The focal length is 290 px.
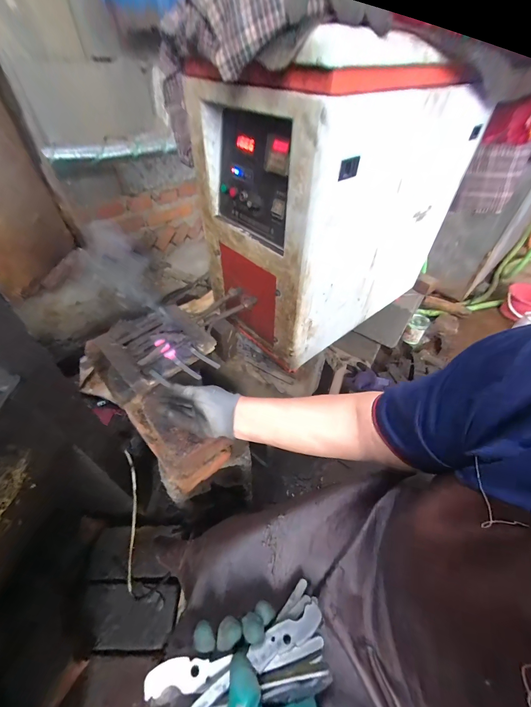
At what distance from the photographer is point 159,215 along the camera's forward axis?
1.286 meters

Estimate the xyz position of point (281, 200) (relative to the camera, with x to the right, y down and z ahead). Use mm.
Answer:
(27, -259, 483)

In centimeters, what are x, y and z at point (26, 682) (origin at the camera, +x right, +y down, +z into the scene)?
(-44.8, 61.7, 53.5)

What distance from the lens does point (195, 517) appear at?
752 mm

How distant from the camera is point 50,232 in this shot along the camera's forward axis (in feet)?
1.524

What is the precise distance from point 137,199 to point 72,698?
1.459 meters

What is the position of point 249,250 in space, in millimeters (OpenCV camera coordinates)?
(-32, -211, 587)

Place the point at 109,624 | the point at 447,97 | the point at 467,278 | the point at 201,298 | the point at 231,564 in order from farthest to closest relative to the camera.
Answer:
the point at 467,278 > the point at 201,298 > the point at 109,624 > the point at 447,97 > the point at 231,564

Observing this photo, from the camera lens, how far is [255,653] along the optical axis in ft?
0.936

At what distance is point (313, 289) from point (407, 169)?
0.395 metres

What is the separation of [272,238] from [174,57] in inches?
13.78

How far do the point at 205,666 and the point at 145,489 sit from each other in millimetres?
642

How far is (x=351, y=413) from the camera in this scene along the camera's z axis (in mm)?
393

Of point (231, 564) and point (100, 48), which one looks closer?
point (231, 564)

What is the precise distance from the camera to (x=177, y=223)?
52.98 inches

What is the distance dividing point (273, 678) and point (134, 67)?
1541 millimetres

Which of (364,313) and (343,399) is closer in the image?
(343,399)

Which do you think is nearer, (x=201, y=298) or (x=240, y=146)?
(x=240, y=146)

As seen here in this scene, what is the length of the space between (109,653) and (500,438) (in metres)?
0.868

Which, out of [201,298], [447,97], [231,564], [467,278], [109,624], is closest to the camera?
[231,564]

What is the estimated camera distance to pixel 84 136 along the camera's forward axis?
3.528ft

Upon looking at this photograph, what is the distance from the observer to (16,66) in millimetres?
897

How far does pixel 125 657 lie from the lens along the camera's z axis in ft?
2.009
